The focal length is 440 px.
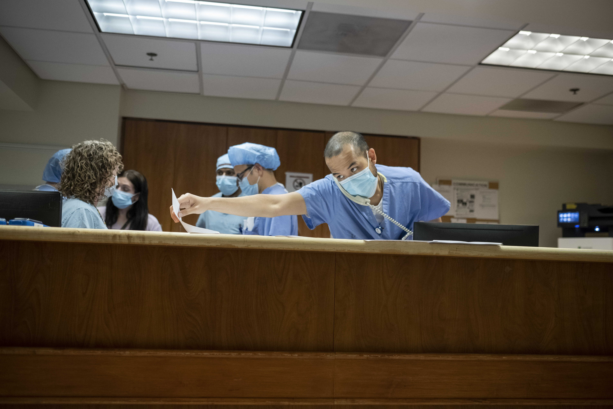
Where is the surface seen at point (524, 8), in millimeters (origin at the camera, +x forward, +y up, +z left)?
(2920, 1303, -1451)

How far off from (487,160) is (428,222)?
4537mm

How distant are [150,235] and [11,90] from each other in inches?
132

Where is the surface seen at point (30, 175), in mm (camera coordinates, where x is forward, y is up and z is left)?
(4211, 282, 2650)

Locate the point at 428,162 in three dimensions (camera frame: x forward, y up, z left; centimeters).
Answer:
(546, 52, -152)

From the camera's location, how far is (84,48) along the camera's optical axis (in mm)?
3572

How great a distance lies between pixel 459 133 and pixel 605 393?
3901 mm

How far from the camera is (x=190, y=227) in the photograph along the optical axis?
4.61 ft

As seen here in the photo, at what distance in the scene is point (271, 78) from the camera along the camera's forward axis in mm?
4094

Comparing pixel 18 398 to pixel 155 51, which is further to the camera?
pixel 155 51

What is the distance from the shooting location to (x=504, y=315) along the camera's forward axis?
4.86ft

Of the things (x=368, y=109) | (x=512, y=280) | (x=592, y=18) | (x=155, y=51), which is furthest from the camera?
(x=368, y=109)

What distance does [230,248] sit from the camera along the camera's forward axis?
4.48ft

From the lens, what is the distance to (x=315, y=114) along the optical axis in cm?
477

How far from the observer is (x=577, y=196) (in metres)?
5.66

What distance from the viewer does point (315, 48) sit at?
11.5 feet

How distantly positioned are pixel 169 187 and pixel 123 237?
340 cm

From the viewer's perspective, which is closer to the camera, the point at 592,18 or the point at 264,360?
the point at 264,360

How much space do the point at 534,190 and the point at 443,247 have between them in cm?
493

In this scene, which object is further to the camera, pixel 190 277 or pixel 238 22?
pixel 238 22

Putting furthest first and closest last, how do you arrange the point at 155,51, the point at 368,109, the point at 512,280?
the point at 368,109 → the point at 155,51 → the point at 512,280

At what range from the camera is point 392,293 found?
56.3 inches

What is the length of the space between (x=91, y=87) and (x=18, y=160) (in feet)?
3.20
